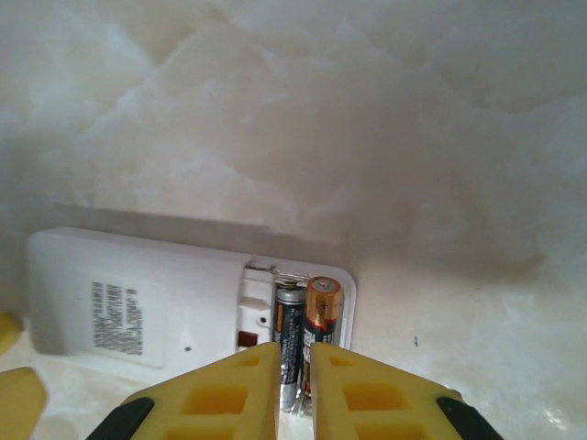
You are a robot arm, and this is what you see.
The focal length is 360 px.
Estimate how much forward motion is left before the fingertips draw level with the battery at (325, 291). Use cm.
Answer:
1.9cm
